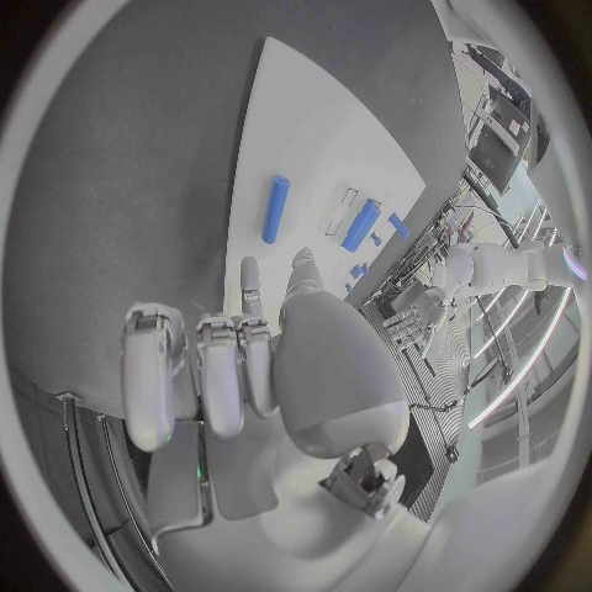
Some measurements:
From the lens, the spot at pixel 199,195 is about 10.8 cm away.
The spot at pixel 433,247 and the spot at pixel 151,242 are 100.1 cm apart.
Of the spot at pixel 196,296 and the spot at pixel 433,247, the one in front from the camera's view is the spot at pixel 196,296.
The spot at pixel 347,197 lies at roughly 17.6 cm from the camera.
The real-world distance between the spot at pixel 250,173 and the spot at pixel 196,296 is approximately 13.2 cm.
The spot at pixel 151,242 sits 10.7 cm from the camera.
